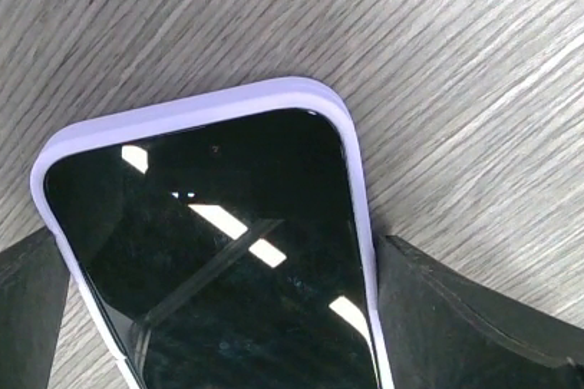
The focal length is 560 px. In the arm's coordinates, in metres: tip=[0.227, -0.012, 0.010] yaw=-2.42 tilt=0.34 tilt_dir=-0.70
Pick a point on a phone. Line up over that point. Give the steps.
Phone: pixel (207, 217)
Where the gripper would land: (219, 245)
Offset right in the picture ~ -0.002 m
Offset up in the picture ~ 0.016 m
Picture right, in the arm's axes = (cos(yaw), sin(yaw)) = (cos(-2.42), sin(-2.42)) = (-0.751, -0.661)
Picture up, in the arm's axes = (-sin(yaw), cos(yaw)) = (0.661, -0.751)
Move = offset right * picture right + offset up * picture up = -0.002 * (-0.751, -0.661) + 0.016 * (0.661, -0.751) = (0.012, -0.011) m
New position = tip + move = (0.227, -0.012) + (0.012, -0.011) = (0.239, -0.023) m
Distance to move = sqrt(0.012**2 + (-0.011)**2) = 0.016 m
Lined up to begin with (within 0.02 m)? 0.016 < 0.02, so yes
